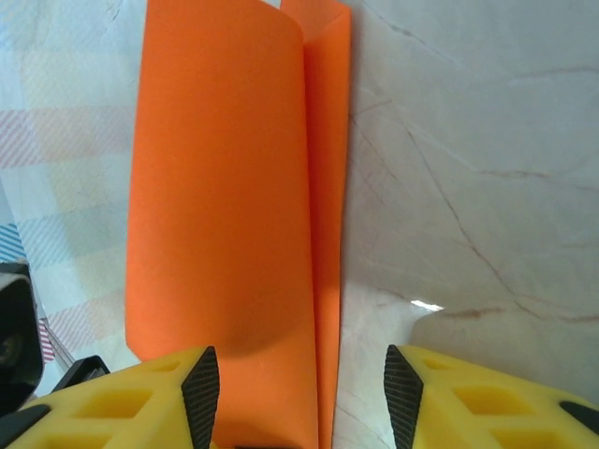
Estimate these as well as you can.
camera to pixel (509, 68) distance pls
6.3 cm.
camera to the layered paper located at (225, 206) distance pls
8.4 cm.
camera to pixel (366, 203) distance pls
9.1 cm.
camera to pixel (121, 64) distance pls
16.4 cm.
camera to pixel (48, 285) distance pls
49.2 cm.
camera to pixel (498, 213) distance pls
7.0 cm.
